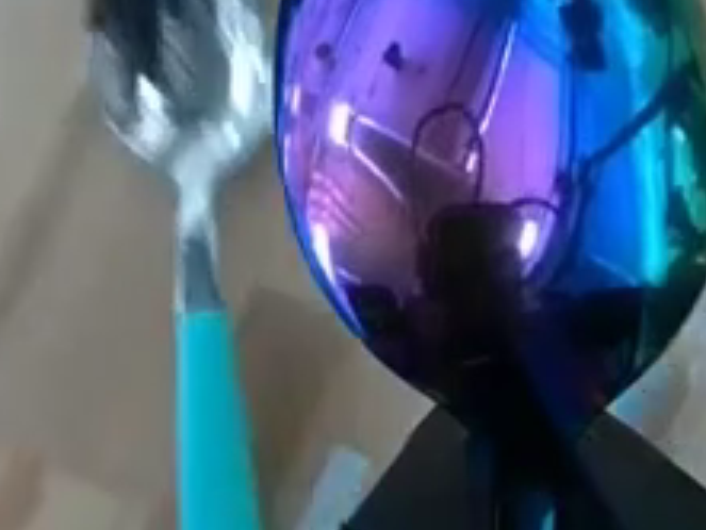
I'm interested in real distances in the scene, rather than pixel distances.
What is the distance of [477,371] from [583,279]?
0.012 m

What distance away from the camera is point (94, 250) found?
0.224 meters

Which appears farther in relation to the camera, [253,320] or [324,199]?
[253,320]

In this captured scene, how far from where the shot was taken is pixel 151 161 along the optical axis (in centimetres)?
22.2

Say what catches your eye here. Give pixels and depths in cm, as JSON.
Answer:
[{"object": "teal-handled spoon", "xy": [190, 154], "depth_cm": 21.7}, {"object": "iridescent spoon", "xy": [503, 106], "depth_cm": 8.8}]

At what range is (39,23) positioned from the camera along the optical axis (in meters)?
0.227

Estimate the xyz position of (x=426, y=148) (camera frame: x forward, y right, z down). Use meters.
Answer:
(0.089, 0.006, -0.010)

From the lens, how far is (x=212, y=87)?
0.211 meters

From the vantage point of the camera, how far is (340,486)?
218mm

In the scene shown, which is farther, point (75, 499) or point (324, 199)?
point (75, 499)

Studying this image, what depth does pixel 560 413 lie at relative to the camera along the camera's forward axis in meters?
0.092

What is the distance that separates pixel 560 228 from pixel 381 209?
0.62 inches

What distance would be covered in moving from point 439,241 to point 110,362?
14.8cm

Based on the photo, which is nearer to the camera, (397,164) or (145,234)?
(397,164)

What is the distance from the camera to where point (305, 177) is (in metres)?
0.097

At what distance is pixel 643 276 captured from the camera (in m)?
0.091

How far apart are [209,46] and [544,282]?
0.134 m

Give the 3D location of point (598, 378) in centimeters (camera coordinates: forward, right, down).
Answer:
(9.2, 2.2, 1.0)
